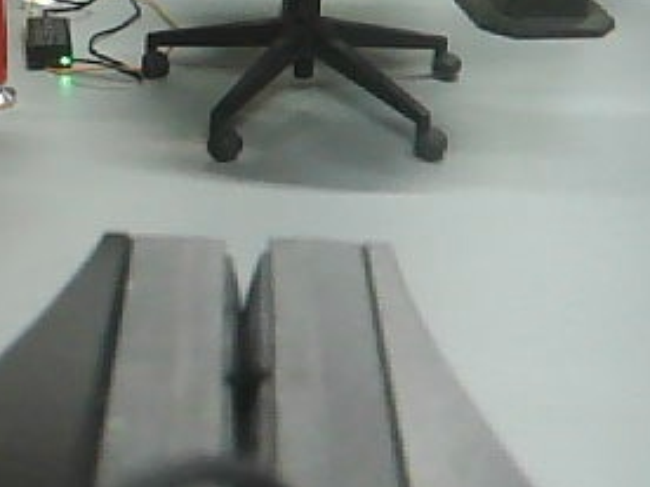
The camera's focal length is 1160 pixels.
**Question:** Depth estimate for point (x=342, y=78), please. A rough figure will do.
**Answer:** around 2.3 m

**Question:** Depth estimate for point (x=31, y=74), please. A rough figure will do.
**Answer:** around 2.3 m

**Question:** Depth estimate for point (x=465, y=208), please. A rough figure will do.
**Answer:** around 1.9 m

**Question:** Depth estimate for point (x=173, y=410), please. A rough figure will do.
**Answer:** around 0.1 m

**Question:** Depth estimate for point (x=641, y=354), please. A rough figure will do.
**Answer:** around 1.6 m

